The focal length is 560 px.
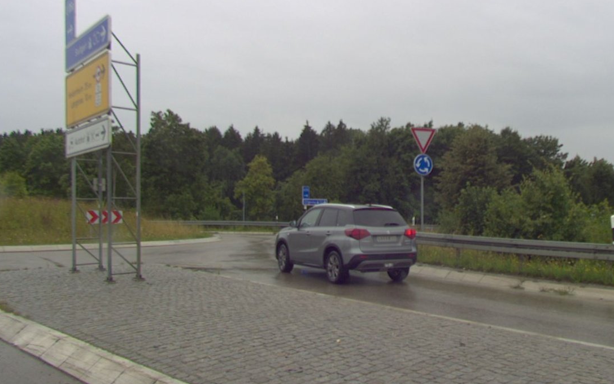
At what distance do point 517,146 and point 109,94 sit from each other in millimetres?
63048

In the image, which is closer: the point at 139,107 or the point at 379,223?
the point at 139,107

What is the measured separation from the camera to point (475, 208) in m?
22.6

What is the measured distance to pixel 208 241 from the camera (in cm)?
2632

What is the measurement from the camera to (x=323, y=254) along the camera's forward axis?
1167 centimetres

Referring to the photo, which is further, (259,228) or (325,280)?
(259,228)

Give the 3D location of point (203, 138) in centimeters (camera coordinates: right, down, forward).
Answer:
(-1052, -536, 5970)

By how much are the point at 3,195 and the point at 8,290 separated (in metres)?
19.9

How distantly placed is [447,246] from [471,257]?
2.57 m

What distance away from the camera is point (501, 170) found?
94.3ft

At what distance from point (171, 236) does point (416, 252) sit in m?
16.3

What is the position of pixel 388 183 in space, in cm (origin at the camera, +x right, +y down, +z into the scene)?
(911, -90, 6135)

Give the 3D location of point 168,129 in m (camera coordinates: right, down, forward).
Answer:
(-13.15, -5.81, 56.29)

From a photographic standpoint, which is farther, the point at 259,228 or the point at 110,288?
the point at 259,228

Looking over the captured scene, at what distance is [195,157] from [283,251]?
4811cm

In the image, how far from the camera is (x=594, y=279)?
10306mm

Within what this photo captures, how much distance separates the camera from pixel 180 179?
2294 inches

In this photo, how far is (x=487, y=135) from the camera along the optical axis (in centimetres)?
2914

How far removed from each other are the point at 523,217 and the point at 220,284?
11.5 m

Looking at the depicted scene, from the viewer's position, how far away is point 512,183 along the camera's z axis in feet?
95.4

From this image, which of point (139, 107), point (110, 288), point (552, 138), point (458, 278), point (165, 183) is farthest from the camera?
point (552, 138)

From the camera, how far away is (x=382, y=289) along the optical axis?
421 inches

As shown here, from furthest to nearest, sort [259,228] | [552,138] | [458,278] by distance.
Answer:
[552,138]
[259,228]
[458,278]
